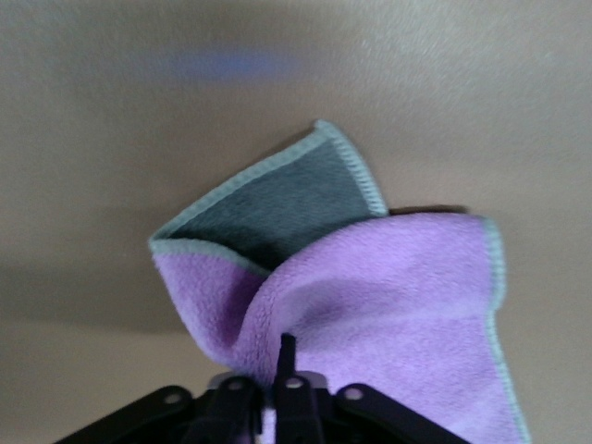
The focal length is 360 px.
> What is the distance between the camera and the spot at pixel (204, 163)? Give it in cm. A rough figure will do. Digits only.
14
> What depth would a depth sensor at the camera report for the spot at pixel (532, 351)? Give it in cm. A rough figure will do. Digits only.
18
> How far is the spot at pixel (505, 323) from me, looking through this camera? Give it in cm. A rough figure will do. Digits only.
18
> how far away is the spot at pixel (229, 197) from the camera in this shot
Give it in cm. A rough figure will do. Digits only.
15
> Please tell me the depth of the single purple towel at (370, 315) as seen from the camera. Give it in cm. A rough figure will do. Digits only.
17
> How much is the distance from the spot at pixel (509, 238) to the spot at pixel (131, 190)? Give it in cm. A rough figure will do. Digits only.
16
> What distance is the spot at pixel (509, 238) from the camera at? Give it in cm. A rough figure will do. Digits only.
15
